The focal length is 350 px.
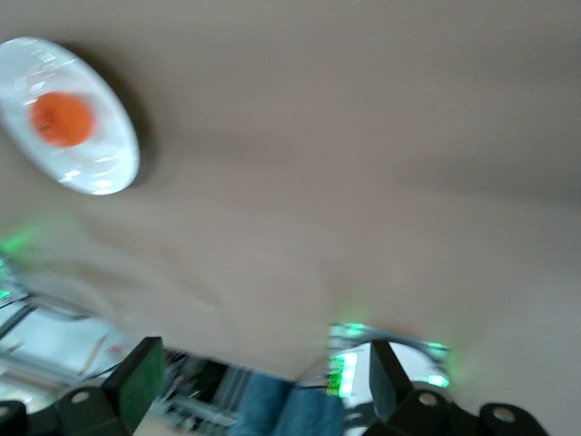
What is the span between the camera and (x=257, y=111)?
412 millimetres

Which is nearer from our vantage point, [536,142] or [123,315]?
[536,142]

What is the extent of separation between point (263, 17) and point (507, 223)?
0.347 metres

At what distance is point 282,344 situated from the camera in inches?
27.14

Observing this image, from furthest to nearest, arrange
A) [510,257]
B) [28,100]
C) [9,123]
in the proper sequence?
[9,123] → [28,100] → [510,257]

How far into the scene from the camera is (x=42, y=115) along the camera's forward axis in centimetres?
47.2

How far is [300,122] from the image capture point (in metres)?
0.404

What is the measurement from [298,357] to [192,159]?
1.453ft

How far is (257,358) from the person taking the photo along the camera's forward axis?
2.471ft

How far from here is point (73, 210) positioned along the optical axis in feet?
2.119

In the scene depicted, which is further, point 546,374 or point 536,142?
point 546,374

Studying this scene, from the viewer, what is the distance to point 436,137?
36.7 cm

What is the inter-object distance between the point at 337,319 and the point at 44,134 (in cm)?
51.7

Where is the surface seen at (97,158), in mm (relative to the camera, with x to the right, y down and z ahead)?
(-293, -91, 523)

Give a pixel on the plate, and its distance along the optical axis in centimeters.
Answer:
(104, 172), 52.7 centimeters

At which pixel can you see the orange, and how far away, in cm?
(61, 117), 47.3 cm

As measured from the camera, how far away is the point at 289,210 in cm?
48.5

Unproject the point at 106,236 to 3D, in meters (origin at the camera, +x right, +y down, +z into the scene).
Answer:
(-0.352, 0.033, 0.660)

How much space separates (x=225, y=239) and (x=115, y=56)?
28.8cm
